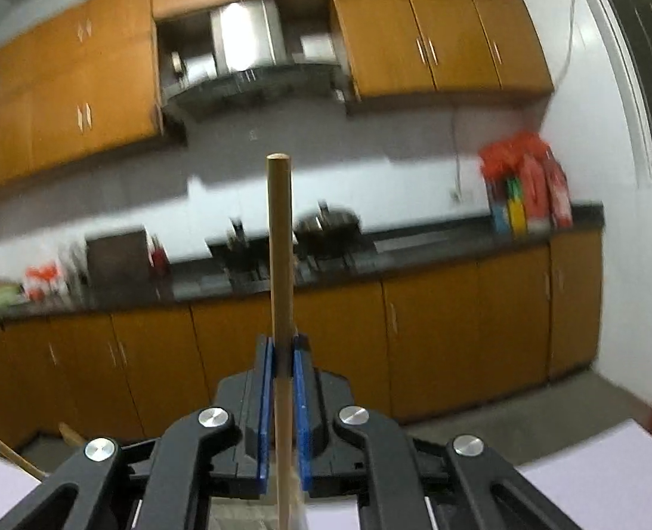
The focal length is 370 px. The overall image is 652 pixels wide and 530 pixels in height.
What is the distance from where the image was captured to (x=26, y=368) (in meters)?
1.395

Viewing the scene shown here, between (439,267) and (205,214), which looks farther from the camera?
(205,214)

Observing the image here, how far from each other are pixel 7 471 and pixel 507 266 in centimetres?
176.2

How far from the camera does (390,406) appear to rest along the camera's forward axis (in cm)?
150.2

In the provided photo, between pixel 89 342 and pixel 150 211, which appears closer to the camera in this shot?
pixel 89 342

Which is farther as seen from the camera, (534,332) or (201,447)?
(534,332)

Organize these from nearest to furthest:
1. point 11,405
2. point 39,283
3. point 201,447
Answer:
point 201,447, point 11,405, point 39,283

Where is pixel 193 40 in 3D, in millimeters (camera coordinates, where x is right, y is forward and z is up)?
(-727, 1725, 1291)

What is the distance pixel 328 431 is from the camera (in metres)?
0.078

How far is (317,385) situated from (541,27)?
7.365 feet

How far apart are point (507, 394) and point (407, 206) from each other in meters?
1.117

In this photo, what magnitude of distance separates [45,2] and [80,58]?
2.473 feet

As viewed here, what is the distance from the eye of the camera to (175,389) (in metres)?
1.438

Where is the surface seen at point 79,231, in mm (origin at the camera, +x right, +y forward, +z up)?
(-1496, 1881, 195)

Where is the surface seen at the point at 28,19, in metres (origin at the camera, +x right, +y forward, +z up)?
(-1.857, 1.368, 1.590)

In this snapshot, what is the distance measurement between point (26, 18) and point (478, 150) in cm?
300.8

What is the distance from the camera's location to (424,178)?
6.407 ft

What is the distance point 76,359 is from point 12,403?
584 mm

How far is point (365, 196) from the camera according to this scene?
6.392ft

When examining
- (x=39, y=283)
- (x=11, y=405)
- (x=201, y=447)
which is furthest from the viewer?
(x=39, y=283)

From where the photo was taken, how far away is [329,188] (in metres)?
1.933

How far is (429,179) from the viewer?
1956mm

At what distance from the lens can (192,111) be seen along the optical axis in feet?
5.344
